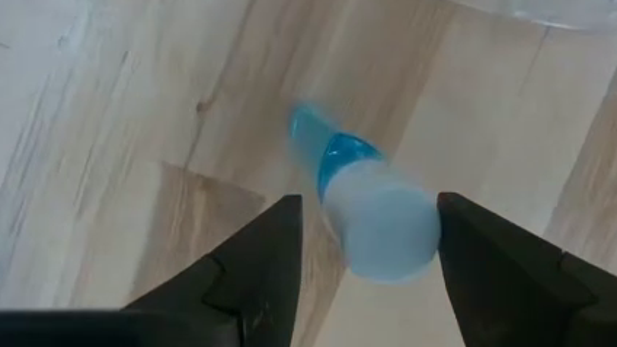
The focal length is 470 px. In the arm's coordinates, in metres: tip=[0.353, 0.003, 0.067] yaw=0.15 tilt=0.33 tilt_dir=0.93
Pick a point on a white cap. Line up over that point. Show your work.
White cap: at (380, 231)
Going straight down, the gripper lands at: (375, 213)
Error right in the picture ≈ -0.002 m
Error up in the picture ≈ -0.001 m
Picture right, in the arm's axes = (cos(yaw), sin(yaw)) = (cos(0.15), sin(0.15)) = (0.989, 0.149)
Picture up, in the arm's axes = (-sin(yaw), cos(yaw)) = (-0.149, 0.989)
Move = error right × picture right + error up × picture up = -0.002 × (0.989, 0.149) + (-0.001) × (-0.149, 0.989) = (-0.002, -0.001) m
Goal = tip + move = (0.353, 0.003) + (-0.002, -0.001) = (0.351, 0.002) m
Distance to move = √((-0.002)² + (-0.001)²) = 0.002 m
Lined up to begin with (within 0.02 m)? 0.002 < 0.02, so yes
